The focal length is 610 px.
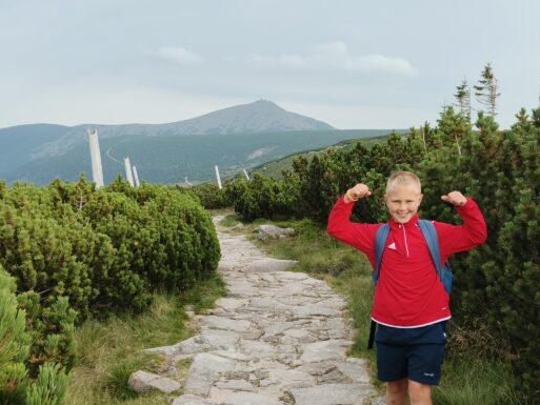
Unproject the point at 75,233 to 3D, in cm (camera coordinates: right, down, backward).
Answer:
(-217, 34, -669)

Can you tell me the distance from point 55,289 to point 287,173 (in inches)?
491

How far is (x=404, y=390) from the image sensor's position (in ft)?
13.0

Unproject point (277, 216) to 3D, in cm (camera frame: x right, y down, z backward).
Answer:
(21, 44, -1873)

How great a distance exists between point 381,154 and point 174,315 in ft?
22.4

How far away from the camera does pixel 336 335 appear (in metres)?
7.36

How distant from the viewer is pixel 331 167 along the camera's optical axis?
14134 mm

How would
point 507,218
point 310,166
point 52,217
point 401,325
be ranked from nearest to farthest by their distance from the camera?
point 401,325, point 507,218, point 52,217, point 310,166

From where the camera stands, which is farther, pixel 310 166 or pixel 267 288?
pixel 310 166

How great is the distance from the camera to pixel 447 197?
3.62 meters

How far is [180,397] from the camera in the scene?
544cm

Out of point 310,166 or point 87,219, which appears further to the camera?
point 310,166

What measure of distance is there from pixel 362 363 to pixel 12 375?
4.81m

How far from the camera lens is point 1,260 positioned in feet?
18.9

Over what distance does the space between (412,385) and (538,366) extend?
3.34 ft

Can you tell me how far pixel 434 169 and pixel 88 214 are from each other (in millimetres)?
4734

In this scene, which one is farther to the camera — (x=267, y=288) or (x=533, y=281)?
(x=267, y=288)

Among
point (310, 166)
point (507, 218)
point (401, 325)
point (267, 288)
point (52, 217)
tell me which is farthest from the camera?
point (310, 166)

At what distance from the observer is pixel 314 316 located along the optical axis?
8.27 metres

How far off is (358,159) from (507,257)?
9955 mm

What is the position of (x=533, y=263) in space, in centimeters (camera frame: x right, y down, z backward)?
(163, 38, -381)

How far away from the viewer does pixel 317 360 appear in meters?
6.49

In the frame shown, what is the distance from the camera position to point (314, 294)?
9.57 meters
